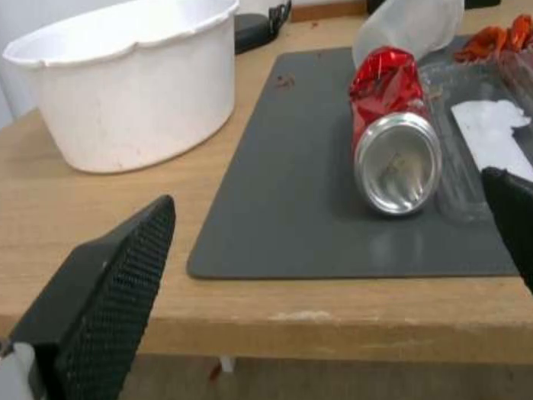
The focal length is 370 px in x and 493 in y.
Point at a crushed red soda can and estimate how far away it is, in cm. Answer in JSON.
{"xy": [395, 135], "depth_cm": 23.0}
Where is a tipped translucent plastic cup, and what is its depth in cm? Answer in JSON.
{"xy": [413, 8], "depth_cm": 43.6}
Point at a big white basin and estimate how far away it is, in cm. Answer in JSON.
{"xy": [131, 73], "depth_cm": 30.8}
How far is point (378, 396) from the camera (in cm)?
100.2
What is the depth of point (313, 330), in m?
0.199
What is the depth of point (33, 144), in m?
0.443
